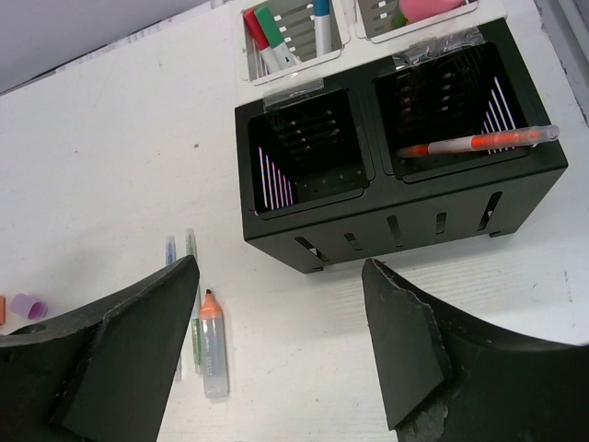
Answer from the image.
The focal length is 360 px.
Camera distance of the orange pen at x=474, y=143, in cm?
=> 22.1 centimeters
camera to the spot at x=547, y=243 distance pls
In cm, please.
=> 29.2 centimeters
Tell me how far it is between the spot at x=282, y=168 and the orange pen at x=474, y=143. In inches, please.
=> 6.2 inches
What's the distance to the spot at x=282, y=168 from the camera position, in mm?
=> 321 millimeters
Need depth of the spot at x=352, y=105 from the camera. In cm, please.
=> 23.8 centimeters
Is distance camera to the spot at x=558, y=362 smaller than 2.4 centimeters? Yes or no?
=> No
